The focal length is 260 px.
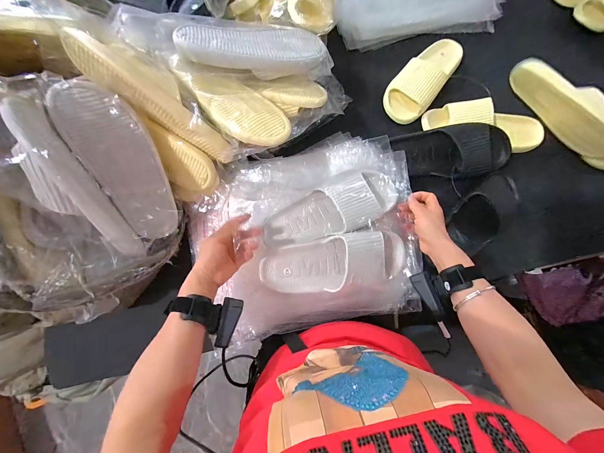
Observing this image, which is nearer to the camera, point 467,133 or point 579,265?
point 467,133

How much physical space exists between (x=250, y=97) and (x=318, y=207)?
0.767 feet

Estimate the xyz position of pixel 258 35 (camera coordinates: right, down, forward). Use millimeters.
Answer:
(-80, -348, 466)

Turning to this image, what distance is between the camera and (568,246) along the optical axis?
2.258 feet

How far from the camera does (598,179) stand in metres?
0.578

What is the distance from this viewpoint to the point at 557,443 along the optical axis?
0.524ft

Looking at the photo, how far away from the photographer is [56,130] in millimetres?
366

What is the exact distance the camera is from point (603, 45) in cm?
70.8

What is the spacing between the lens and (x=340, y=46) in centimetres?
66.7

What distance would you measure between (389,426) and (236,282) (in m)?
0.364

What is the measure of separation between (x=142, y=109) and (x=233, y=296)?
0.347m

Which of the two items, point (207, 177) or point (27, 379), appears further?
point (27, 379)

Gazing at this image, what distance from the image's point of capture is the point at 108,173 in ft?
1.345

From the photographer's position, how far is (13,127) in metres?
0.298

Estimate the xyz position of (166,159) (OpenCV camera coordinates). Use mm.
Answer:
(-247, -123, 465)

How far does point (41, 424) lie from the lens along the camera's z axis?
1050 millimetres

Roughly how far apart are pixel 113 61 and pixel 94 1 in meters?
0.240

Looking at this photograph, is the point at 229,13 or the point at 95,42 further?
the point at 229,13

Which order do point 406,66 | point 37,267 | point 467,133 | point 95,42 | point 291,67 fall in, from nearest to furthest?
point 95,42
point 37,267
point 291,67
point 467,133
point 406,66

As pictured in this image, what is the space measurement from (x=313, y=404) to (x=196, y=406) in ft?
4.156

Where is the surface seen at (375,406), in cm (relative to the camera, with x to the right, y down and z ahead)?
(5.0, 12.3, 17.5)

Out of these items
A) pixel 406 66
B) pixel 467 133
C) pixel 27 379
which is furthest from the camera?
pixel 27 379

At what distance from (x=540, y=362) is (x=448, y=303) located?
0.124 meters
